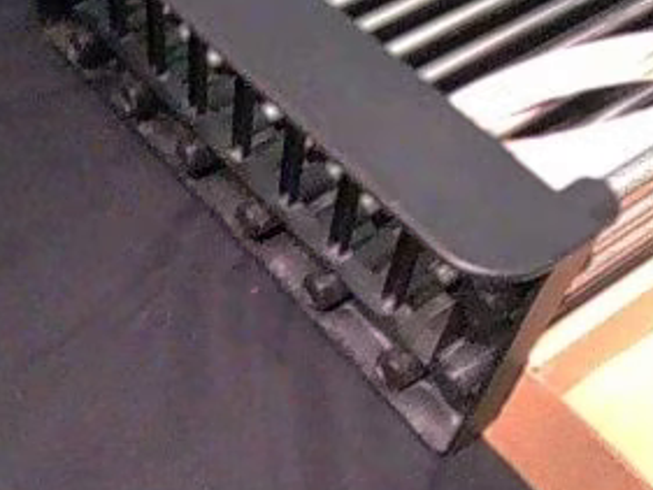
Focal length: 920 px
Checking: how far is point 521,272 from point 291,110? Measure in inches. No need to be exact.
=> 2 in.
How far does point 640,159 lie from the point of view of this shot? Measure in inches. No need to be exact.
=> 8 in.
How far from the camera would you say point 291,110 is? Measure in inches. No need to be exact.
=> 8 in.
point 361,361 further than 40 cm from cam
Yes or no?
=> No.
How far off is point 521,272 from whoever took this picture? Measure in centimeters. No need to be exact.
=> 17 cm.
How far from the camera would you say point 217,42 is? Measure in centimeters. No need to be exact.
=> 21 cm.
